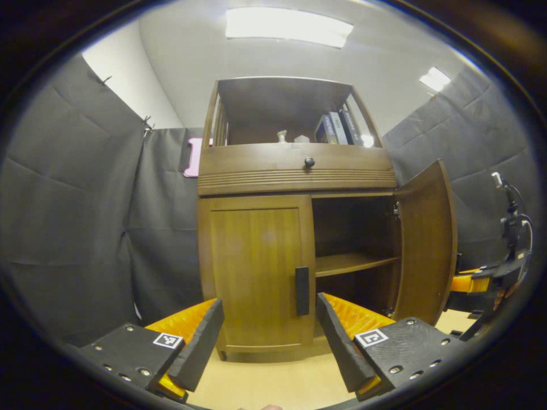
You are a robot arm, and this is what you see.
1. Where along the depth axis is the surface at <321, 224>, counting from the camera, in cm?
roughly 80.5 cm
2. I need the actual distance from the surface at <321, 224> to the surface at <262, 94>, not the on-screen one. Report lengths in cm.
roughly 77.4 cm
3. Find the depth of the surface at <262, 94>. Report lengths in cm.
roughly 75.3 cm
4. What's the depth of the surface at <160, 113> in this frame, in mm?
roughly 1989 mm
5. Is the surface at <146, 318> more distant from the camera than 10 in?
yes
